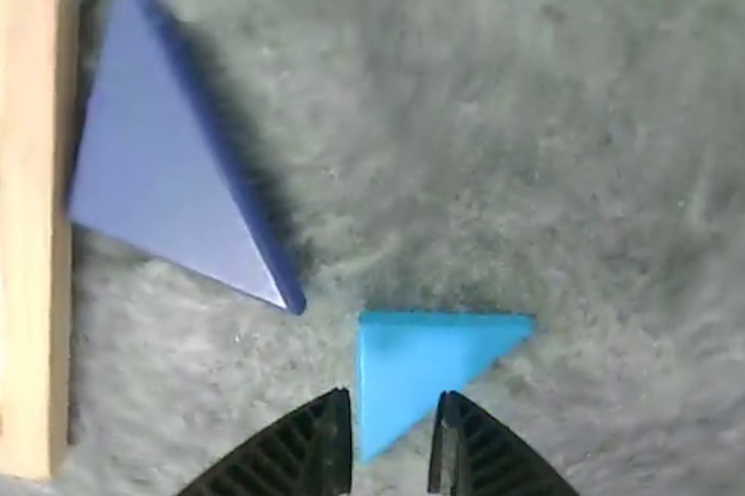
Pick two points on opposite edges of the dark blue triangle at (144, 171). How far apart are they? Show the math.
Physical size ≈ 3.4 cm
Endpoints: (69, 208), (220, 134)
Size in pixels = √((220 - 69)² + (208 - 134)²) = 168 px
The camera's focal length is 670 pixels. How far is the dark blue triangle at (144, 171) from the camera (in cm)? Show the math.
Distance from the camera = focal length · physical size / size in pixels = 670 · 3.4 / 168 = 13.6 cm
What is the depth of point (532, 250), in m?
0.137
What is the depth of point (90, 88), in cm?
12.7
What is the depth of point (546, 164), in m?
0.130
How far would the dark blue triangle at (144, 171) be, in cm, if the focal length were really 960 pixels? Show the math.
Distance from the camera = focal length · physical size / size in pixels = 960 · 3.4 / 168 = 19.4 cm
